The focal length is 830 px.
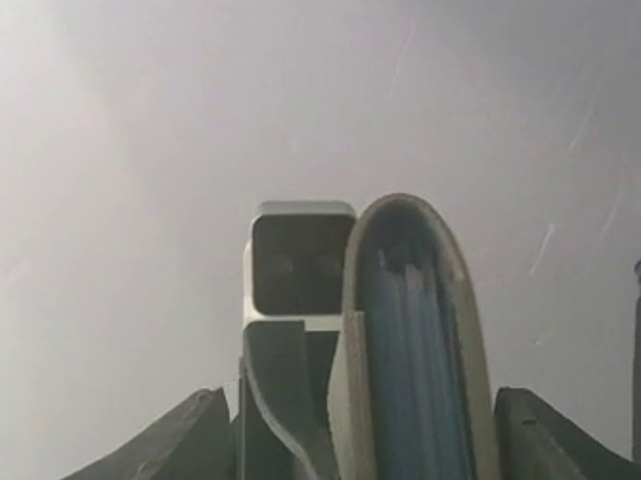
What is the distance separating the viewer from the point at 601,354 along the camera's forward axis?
827 mm

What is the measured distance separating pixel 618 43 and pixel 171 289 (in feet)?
1.65

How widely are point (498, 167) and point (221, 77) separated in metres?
0.29

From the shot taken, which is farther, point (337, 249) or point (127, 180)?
point (127, 180)

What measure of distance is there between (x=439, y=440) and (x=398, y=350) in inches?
0.62

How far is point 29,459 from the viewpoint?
873 mm

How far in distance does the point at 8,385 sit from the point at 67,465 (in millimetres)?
103

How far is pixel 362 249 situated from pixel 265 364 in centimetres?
14.4

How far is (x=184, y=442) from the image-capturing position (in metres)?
0.11

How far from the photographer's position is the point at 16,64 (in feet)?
2.77

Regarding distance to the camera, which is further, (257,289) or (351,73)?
(351,73)

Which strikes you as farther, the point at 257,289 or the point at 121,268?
the point at 121,268

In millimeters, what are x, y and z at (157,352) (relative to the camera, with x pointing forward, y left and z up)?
(853, 165, -116)

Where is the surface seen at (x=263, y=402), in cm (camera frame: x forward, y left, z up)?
(26.1, 1.8, -5.1)

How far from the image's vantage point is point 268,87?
83.1 cm

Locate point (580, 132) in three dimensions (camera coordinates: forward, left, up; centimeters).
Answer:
(81.1, -25.7, 10.5)

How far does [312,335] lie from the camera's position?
299 millimetres

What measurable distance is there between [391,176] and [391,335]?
701 millimetres

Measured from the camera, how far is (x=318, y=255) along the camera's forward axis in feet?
1.07

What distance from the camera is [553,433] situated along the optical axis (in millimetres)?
110

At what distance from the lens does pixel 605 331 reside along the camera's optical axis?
82.4cm
